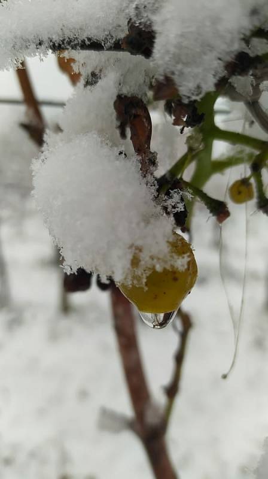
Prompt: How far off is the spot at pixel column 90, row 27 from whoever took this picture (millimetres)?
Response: 94 millimetres

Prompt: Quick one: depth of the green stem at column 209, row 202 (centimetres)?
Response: 11.1 centimetres

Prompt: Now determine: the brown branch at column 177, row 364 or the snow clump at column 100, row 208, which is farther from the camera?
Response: The brown branch

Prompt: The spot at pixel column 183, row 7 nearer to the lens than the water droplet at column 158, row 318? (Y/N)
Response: Y

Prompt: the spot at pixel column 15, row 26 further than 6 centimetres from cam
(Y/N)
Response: Y

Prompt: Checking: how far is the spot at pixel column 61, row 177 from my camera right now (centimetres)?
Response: 10.0 centimetres

